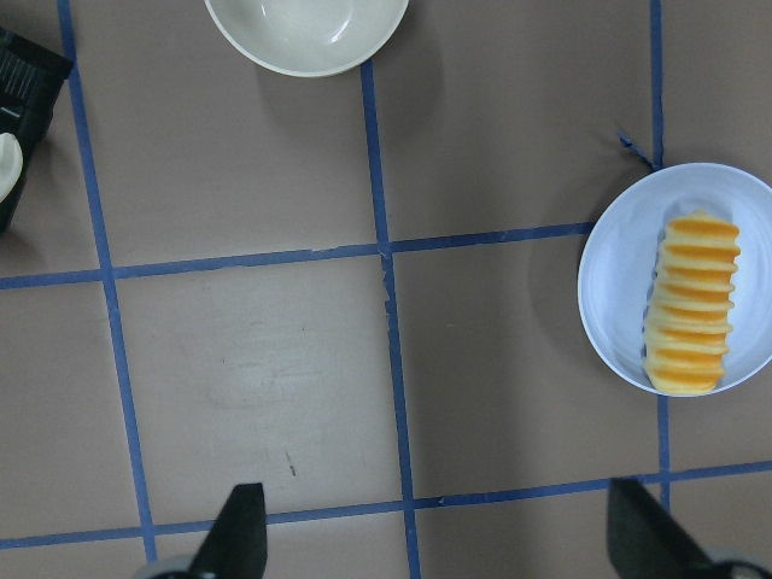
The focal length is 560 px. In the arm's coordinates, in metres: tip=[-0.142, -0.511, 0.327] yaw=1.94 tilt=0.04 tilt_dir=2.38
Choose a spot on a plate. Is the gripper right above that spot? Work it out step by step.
Plate: pixel (623, 241)
Going straight down, the gripper lands at: (391, 320)
Gap right in the image ≈ 0.203 m
Gap up in the image ≈ 0.065 m
Image right, in the arm's axes = (cos(yaw), sin(yaw)) = (cos(1.94), sin(1.94)) = (-0.361, 0.933)
Image up, in the arm's axes = (-sin(yaw), cos(yaw)) = (-0.933, -0.361)
Move = gap right * image right + gap up * image up = 0.203 * (-0.361, 0.933) + 0.065 * (-0.933, -0.361) = (-0.134, 0.166) m
New position = tip + move = (-0.142, -0.511) + (-0.134, 0.166) = (-0.276, -0.345) m
Distance to move = sqrt((-0.134)^2 + 0.166^2) = 0.213 m
Lined up (within 0.02 m)? 0.213 >= 0.02, so no
